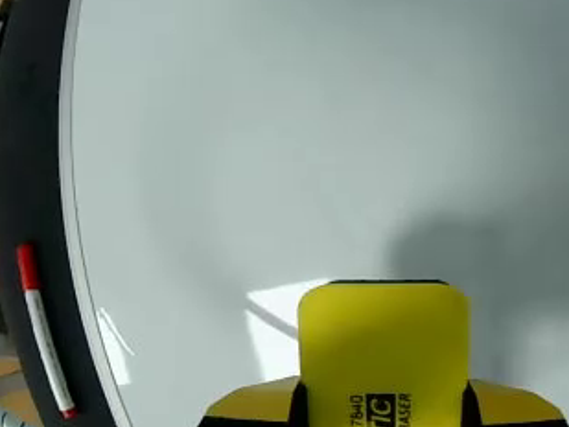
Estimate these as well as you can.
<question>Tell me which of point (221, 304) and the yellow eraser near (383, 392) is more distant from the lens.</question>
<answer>point (221, 304)</answer>
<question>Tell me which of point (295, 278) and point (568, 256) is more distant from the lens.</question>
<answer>point (295, 278)</answer>
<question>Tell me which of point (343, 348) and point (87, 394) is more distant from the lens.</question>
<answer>point (87, 394)</answer>
